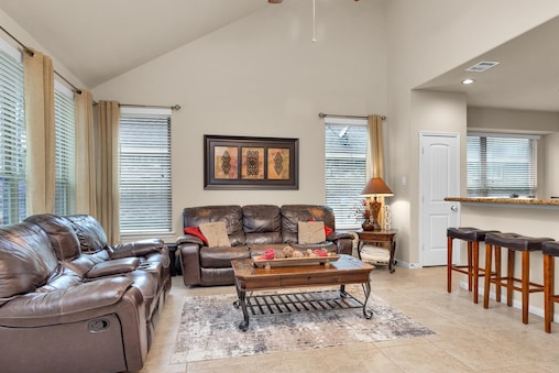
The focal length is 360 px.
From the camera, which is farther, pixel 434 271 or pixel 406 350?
pixel 434 271

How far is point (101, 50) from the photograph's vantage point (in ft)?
14.5

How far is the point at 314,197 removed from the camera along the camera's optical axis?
5909 millimetres

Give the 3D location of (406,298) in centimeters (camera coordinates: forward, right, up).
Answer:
(379, 137, -121)

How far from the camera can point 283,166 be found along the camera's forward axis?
581cm

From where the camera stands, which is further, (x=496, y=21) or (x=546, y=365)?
(x=496, y=21)

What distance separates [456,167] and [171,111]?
4402mm

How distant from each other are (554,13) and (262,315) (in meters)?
3.69

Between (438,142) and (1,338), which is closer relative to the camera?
(1,338)

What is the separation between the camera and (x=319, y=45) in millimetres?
6017

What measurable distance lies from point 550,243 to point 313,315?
2.07 m

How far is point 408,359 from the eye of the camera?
2382 mm

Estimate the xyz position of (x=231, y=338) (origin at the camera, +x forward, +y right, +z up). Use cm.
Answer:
(284, -38, -120)

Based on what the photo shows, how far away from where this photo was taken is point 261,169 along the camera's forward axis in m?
5.73

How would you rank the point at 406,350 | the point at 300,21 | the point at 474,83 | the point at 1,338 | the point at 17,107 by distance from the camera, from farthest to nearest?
the point at 300,21 > the point at 474,83 > the point at 17,107 > the point at 406,350 > the point at 1,338

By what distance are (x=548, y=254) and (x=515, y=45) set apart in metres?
2.21

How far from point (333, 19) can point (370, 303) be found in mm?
4626

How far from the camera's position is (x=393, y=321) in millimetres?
3093

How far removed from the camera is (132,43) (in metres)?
4.67

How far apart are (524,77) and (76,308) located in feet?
18.1

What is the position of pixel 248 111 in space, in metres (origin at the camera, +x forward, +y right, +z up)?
(5.77, -0.48, 1.16)

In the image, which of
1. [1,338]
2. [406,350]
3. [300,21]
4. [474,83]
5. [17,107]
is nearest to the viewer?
[1,338]

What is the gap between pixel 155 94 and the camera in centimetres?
554
